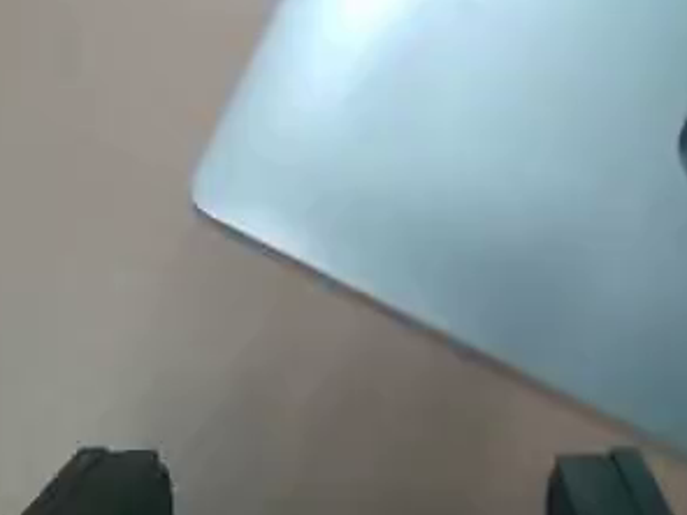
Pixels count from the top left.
Would you say the point at (634, 293) lies more than 20 inches from where the camera is? (Y/N)
N
Give the 3D distance separating the point at (261, 154) and the point at (528, 441). No need to be exact.
6 inches
Estimate depth: the point at (184, 128). No need to be exact.
13 inches
